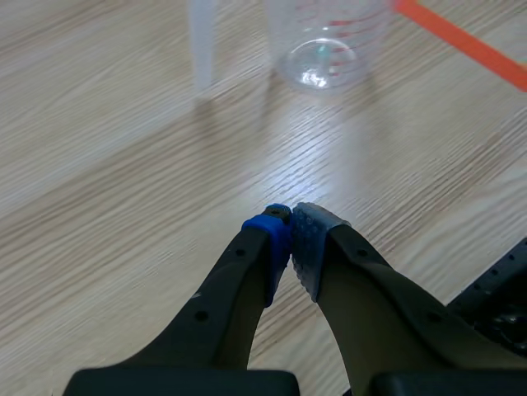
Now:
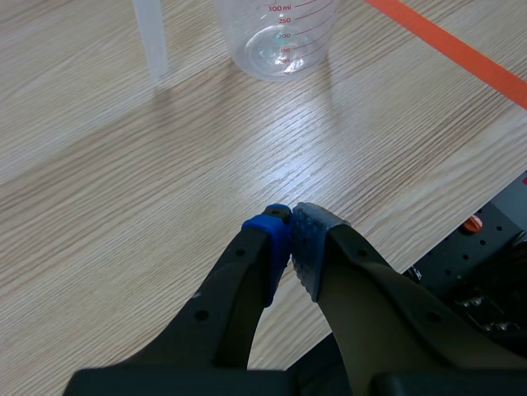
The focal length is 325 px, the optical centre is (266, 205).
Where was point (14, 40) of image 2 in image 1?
[53, 50]
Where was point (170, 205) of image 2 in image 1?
[216, 218]
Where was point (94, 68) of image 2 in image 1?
[133, 78]
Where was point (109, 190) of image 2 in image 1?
[153, 201]
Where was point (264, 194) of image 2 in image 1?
hidden
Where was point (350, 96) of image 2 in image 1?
[395, 110]
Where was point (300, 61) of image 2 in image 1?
[343, 74]
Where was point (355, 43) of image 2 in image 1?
[397, 57]
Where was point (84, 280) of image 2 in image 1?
[131, 294]
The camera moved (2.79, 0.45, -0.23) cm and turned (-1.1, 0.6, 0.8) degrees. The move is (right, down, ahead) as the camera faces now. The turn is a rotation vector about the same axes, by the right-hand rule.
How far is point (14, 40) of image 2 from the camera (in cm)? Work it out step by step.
In image 1: (53, 50)
Lens distortion: small
Without the rotation = (53, 50) rotated by (1.1, -0.6, -0.8) degrees = (44, 44)
Disparity in x = 44 - 14 = 30 px
Pixels from centre = 44 - 266 = -222 px
Depth = (focal length × move right - pixels from centre × move ahead) / disparity = (325 × 2.79 - (-222) × (-0.23)) / 30 = (906.75 - 51.06) / 30 = 855.69 / 30 = 28.5 cm
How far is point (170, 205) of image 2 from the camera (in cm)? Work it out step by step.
In image 1: (216, 218)
Lens distortion: small
Without the rotation = (216, 218) rotated by (1.1, -0.6, -0.8) degrees = (213, 212)
Disparity in x = 213 - 170 = 43 px
Pixels from centre = 213 - 266 = -53 px
Depth = (focal length × move right - pixels from centre × move ahead) / disparity = (325 × 2.79 - (-53) × (-0.23)) / 43 = (906.75 - 12.19) / 43 = 894.56 / 43 = 20.8 cm
